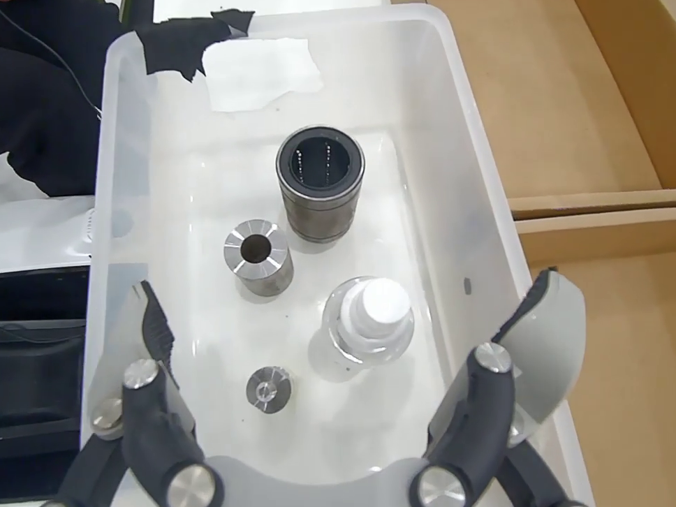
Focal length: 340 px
I want to know how far the small steel stub at (269, 387) is from the steel bushing at (258, 257).
[A] 8 cm
[B] 27 cm
[C] 14 cm
=> A
is the small steel stub over 3.8 cm wide
[A] Yes
[B] No
=> B
What's the distance from my viewpoint to the small steel stub?
[A] 18 cm
[B] 9 cm
[C] 13 cm
=> A
Could you estimate how far the steel bushing is from the camera?
[A] 7 cm
[B] 21 cm
[C] 12 cm
[D] 4 cm
=> B
